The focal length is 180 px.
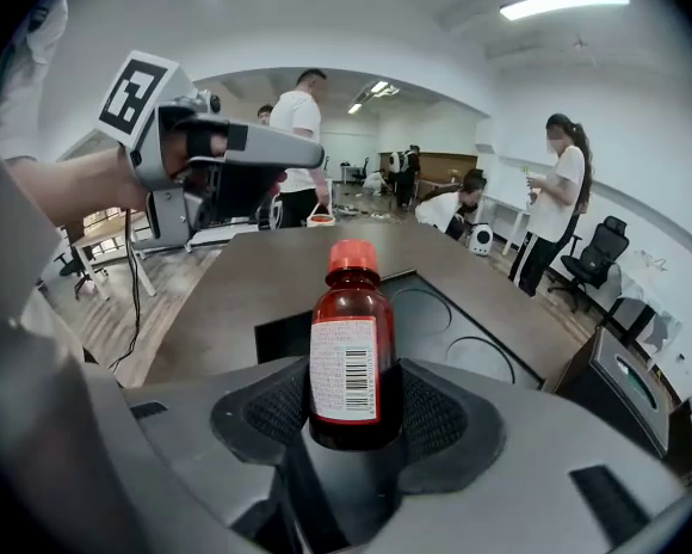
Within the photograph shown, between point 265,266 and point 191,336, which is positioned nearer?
point 191,336

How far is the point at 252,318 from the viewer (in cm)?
31.7

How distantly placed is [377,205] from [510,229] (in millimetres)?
2842

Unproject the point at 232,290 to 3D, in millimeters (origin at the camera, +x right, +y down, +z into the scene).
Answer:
(-258, 32, 375)

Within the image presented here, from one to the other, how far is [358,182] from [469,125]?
428.6cm

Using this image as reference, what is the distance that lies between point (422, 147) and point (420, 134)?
441 mm

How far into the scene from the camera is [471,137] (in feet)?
8.81

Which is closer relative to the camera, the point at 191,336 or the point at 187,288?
the point at 191,336

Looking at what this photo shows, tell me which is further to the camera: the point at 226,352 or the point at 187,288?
the point at 187,288

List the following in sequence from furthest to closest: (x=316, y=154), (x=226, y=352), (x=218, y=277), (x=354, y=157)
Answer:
(x=354, y=157)
(x=218, y=277)
(x=226, y=352)
(x=316, y=154)

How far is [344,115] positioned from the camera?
5.39 meters

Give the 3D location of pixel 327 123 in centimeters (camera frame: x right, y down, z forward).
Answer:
(-76.0, -570.8, 552.3)

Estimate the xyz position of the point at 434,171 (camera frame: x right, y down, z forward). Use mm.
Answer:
(2360, -2836, 4103)

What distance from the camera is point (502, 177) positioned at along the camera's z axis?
238.2 centimetres

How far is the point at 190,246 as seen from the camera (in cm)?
232.6

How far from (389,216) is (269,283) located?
11.254 feet

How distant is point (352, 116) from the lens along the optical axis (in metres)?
5.43

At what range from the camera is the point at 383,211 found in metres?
3.67

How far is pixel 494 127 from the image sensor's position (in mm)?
2023

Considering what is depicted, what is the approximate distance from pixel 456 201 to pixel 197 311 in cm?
221.6

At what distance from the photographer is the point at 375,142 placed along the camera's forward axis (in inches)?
237.32

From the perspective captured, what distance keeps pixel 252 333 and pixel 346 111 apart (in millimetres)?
8008

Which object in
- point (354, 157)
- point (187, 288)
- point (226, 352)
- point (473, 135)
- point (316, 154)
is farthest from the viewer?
point (354, 157)
